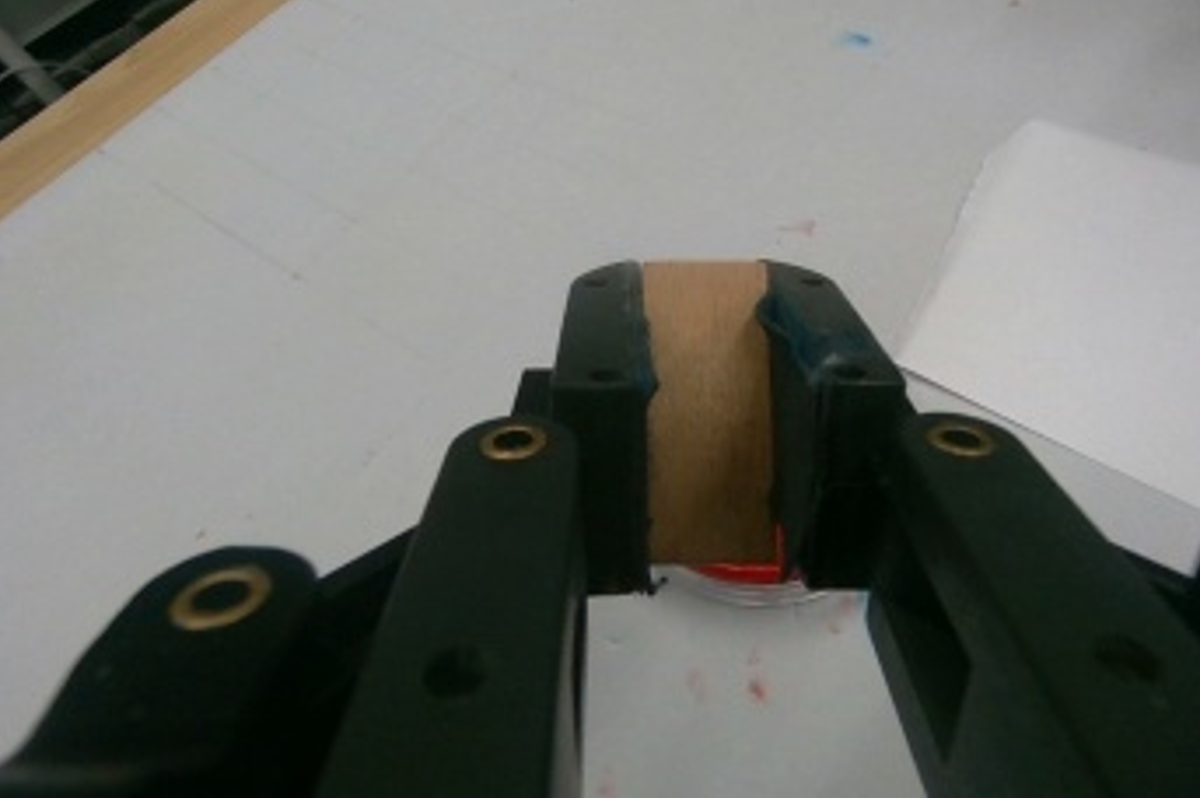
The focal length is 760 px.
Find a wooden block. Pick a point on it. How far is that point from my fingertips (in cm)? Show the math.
Where the fingertips would meet: at (691, 345), depth ≈ 10.8 cm
Wooden block: at (711, 404), depth ≈ 9.8 cm
Ahead = object depth − fingertip depth = 9.8 − 10.8 = -1.0 cm
Right of the fingertips ≈ 0.2 cm
Down from the fingertips ≈ 0.8 cm
Total distance = √(ahead² + right² + down²) = √((-1.0)² + 0.2² + 0.8²) = 1.3 cm
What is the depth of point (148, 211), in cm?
30.9
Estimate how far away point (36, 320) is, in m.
0.286
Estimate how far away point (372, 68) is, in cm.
33.3
